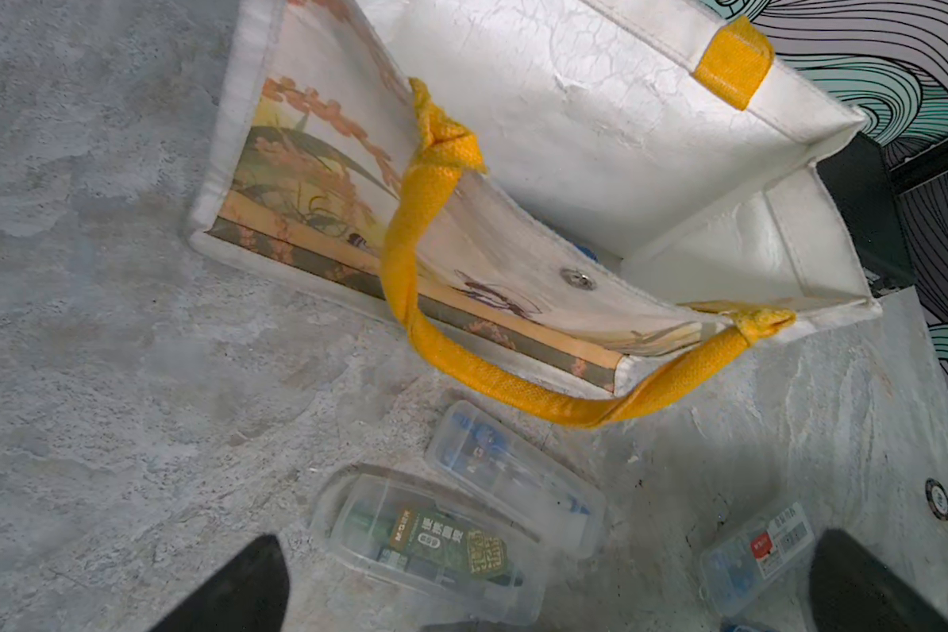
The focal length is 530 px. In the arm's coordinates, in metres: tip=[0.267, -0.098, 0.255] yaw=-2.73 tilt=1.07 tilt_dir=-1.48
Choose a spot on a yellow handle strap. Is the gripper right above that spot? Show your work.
Yellow handle strap: at (445, 157)
Spot straight below the gripper: (316, 561)
Error right in the image ≈ -0.016 m, after correcting for the viewing angle (in raw pixels, the point is right of the landing spot)
Error up in the image ≈ 0.101 m
Image right, in the arm's axes = (cos(yaw), sin(yaw)) = (cos(-2.73), sin(-2.73)) = (-0.916, -0.400)
Image up, in the arm's axes = (-sin(yaw), cos(yaw)) = (0.400, -0.916)
Move = error right × image right + error up × image up = -0.016 × (-0.916, -0.400) + 0.101 × (0.400, -0.916) = (0.055, -0.086) m
Goal = tip + move = (0.267, -0.098) + (0.055, -0.086) = (0.322, -0.184) m
Distance to move = √(0.055² + (-0.086)²) = 0.102 m
Lined up (within 0.02 m)? 0.102 ≥ 0.02, so no
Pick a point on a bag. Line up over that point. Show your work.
Bag: at (477, 81)
Spot straight below the gripper: (316, 561)
Error right in the image ≈ 0.021 m
Error up in the image ≈ 0.223 m
Image right, in the arm's axes = (cos(yaw), sin(yaw)) = (cos(-2.73), sin(-2.73)) = (-0.916, -0.400)
Image up, in the arm's axes = (-sin(yaw), cos(yaw)) = (0.400, -0.916)
Move = error right × image right + error up × image up = 0.021 × (-0.916, -0.400) + 0.223 × (0.400, -0.916) = (0.070, -0.213) m
Goal = tip + move = (0.267, -0.098) + (0.070, -0.213) = (0.337, -0.311) m
Distance to move = √(0.070² + (-0.213)²) = 0.224 m
Lined up before the move (within 0.02 m)? 0.224 ≥ 0.02, so no
